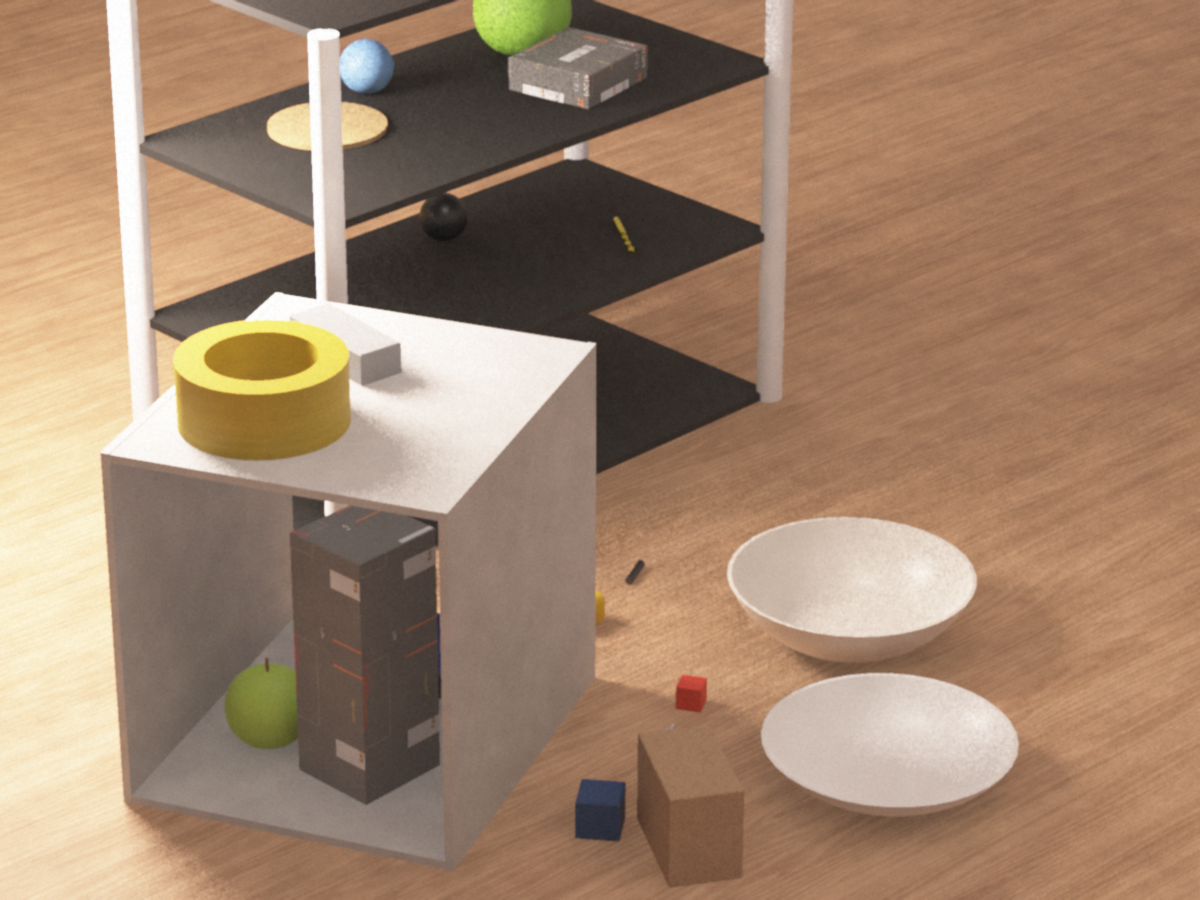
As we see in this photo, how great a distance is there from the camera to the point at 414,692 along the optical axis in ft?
7.920

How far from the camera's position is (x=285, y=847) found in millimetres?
2379

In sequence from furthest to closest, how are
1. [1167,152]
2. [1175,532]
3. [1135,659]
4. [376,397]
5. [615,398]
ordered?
[1167,152], [615,398], [1175,532], [1135,659], [376,397]

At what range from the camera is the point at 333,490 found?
89.06 inches

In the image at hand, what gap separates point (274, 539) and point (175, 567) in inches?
6.51

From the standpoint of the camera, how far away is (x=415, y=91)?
9.208ft

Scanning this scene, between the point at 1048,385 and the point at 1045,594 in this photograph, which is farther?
the point at 1048,385

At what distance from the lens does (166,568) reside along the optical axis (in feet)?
7.937

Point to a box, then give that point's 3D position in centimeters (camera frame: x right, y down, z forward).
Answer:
(366, 650), at (-15.6, 13.4, 236.3)

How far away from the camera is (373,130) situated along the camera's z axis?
2.720 meters

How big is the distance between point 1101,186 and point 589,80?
0.822 m

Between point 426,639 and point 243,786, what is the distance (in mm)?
166

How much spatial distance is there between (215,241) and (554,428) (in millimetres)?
964

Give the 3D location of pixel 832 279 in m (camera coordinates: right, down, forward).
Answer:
(0.211, -0.155, 3.220)

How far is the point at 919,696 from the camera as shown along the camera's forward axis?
251.4cm

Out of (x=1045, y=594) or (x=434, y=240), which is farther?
(x=434, y=240)

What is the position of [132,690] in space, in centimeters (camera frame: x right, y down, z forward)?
(-31.6, 16.3, 239.9)

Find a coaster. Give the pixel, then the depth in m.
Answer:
[355, 126], 2.728 m

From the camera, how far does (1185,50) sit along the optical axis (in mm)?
3758
